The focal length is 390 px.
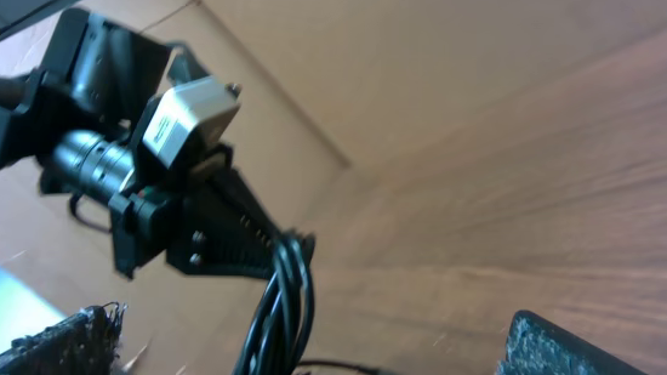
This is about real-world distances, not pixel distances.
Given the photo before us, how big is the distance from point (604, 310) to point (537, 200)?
0.16 metres

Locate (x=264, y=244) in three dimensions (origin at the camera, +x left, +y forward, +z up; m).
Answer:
(0.043, 0.246, -0.036)

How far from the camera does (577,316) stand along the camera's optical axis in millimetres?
301

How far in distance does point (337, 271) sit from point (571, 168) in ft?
1.26

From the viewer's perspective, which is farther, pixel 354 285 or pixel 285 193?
pixel 285 193

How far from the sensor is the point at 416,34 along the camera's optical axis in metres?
0.71

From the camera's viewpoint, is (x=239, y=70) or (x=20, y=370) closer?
(x=20, y=370)

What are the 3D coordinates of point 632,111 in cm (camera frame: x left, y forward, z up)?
(-31.6, 42.5, 8.1)

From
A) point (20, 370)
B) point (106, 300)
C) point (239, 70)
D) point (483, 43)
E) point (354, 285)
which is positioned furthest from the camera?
point (239, 70)

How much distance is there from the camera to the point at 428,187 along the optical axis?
65.6 centimetres

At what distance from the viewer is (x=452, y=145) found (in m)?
0.71

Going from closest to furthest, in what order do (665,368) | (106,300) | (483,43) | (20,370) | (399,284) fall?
1. (20,370)
2. (665,368)
3. (399,284)
4. (483,43)
5. (106,300)

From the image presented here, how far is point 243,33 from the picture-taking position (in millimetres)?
1006

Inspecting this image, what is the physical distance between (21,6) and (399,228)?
2.70 metres

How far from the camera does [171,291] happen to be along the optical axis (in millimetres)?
920

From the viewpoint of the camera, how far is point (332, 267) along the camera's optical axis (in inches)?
27.60

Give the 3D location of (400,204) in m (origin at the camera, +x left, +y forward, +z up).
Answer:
(-0.116, 0.689, -0.029)

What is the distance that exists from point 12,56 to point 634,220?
108.7 cm

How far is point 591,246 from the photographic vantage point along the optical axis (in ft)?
1.11

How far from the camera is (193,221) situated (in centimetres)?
23.7

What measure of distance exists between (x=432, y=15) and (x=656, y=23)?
11.86 inches

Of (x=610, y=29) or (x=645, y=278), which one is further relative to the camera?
(x=610, y=29)

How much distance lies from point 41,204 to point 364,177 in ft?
2.34
